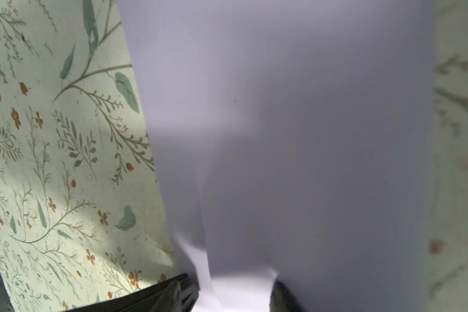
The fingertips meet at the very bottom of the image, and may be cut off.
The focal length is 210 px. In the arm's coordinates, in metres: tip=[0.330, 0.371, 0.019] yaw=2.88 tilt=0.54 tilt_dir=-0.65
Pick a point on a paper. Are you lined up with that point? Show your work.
Paper: at (286, 90)
Spot straight below the gripper: (237, 281)
Gap right in the image ≈ 0.017 m
Gap up in the image ≈ 0.082 m
Image right, in the arm's axes = (cos(yaw), sin(yaw)) = (cos(2.88), sin(2.88)) = (-0.966, 0.259)
Image up, in the arm's axes = (-sin(yaw), cos(yaw)) = (-0.259, -0.966)
Move = gap right * image right + gap up * image up = 0.017 * (-0.966, 0.259) + 0.082 * (-0.259, -0.966) = (-0.038, -0.075) m
New position = tip + move = (0.330, 0.371) + (-0.038, -0.075) = (0.292, 0.296) m
Length of the move = sqrt((-0.038)^2 + (-0.075)^2) = 0.084 m
Lined up (within 0.02 m)? 0.084 >= 0.02, so no
